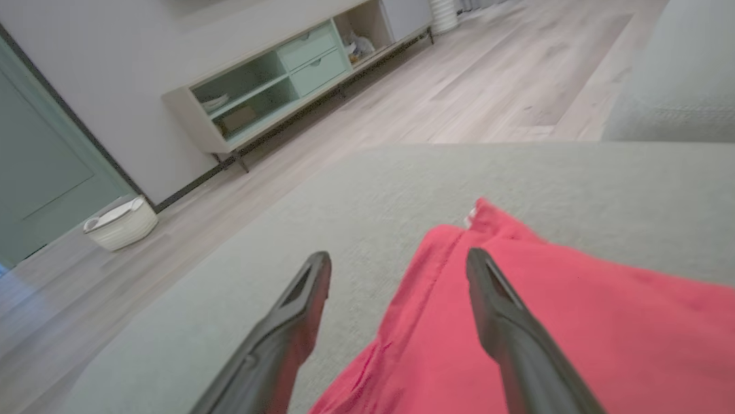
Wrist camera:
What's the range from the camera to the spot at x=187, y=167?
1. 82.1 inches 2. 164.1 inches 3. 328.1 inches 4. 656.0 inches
1
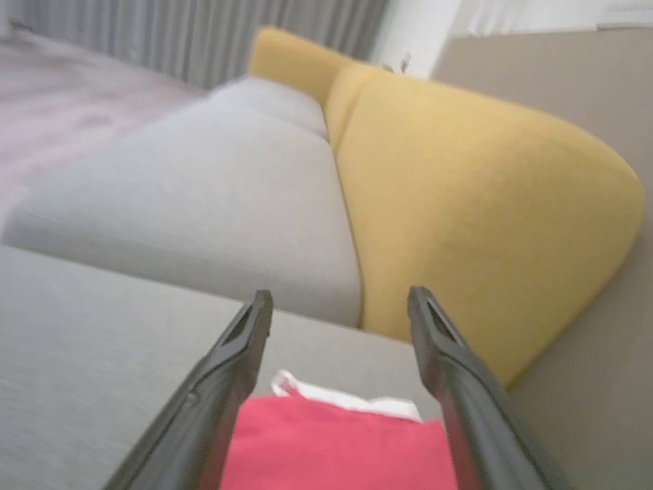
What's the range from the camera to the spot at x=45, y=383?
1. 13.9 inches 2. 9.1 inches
2
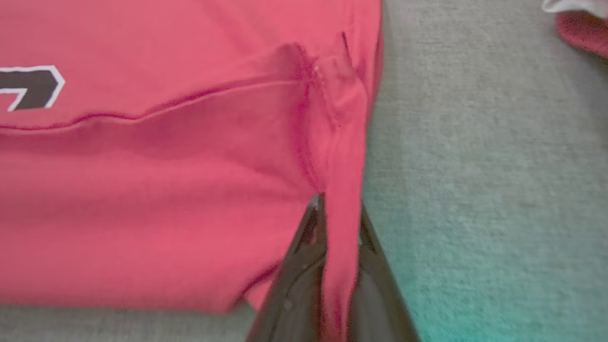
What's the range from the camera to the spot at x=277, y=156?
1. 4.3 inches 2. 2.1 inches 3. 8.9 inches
1
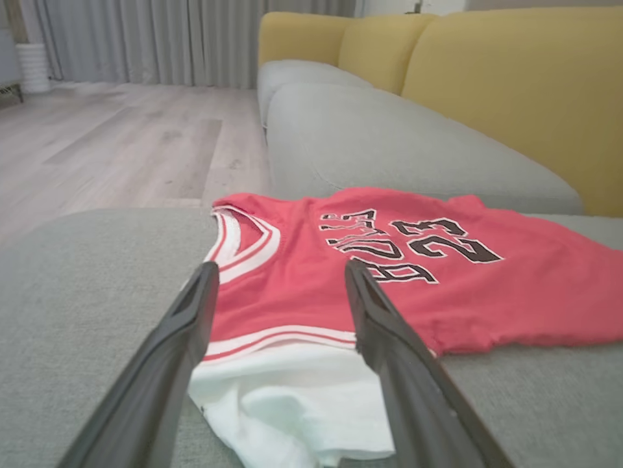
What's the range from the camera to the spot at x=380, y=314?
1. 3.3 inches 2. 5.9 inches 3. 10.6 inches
1
